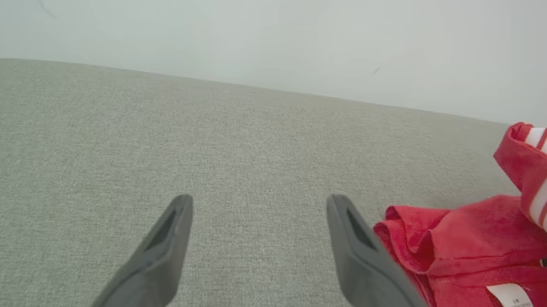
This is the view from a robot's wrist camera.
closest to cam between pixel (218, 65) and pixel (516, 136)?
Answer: pixel (516, 136)
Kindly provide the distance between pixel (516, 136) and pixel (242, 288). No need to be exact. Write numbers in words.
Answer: twenty-two centimetres
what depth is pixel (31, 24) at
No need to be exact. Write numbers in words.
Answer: fifty-two centimetres
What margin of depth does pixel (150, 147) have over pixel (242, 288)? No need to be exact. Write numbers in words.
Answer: eight centimetres
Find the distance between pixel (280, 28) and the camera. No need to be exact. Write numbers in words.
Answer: fifty-eight centimetres
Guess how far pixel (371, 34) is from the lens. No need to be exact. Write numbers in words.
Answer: sixty-one centimetres
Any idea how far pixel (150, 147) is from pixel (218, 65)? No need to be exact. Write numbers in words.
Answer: thirty-five centimetres
